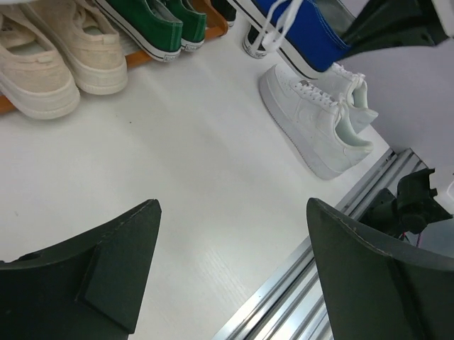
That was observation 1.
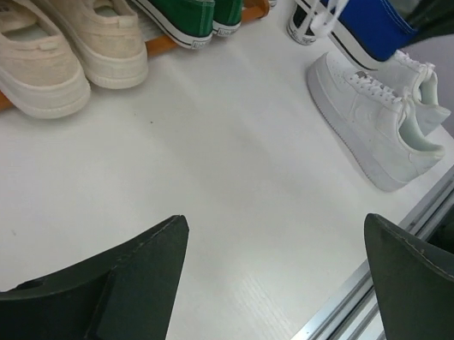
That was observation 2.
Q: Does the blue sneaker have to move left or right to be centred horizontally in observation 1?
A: left
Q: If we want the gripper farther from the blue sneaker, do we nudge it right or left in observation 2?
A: left
